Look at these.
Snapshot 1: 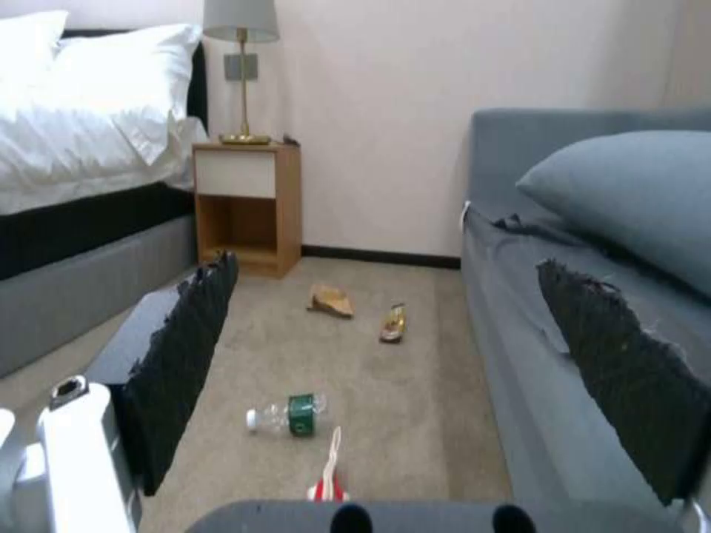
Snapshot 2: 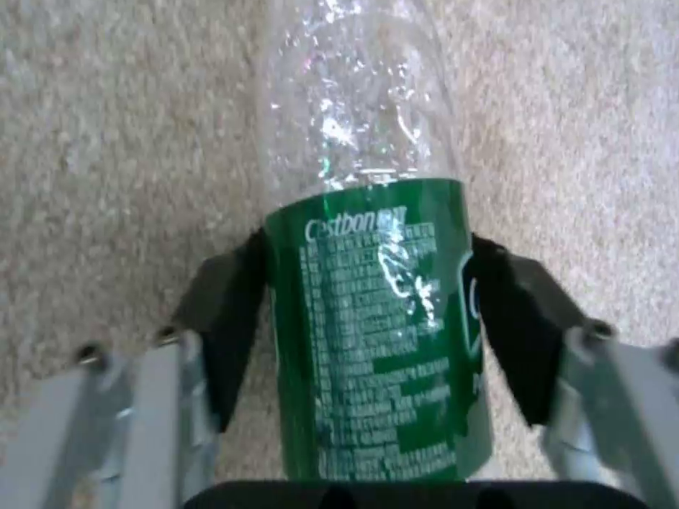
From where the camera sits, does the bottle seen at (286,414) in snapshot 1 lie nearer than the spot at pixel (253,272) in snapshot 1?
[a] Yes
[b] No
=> a
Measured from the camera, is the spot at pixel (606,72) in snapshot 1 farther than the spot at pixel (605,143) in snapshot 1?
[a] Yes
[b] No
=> a
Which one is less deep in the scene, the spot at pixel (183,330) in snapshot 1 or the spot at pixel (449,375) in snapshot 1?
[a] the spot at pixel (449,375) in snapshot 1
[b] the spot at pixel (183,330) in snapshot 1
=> b
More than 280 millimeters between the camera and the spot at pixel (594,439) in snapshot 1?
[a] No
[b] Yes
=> b
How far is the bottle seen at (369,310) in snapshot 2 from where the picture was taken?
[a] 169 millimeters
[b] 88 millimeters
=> b
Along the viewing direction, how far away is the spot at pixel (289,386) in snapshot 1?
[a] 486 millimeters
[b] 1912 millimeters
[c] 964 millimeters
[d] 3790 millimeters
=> c
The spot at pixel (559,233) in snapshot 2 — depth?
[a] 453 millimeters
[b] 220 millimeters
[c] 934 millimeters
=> b
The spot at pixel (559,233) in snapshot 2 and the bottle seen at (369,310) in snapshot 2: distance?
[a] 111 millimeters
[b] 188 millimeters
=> b
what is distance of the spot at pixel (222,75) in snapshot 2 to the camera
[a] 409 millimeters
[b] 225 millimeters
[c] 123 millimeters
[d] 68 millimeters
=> c
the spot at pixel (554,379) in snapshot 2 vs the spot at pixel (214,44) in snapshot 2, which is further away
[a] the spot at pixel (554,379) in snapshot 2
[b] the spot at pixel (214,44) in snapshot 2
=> b
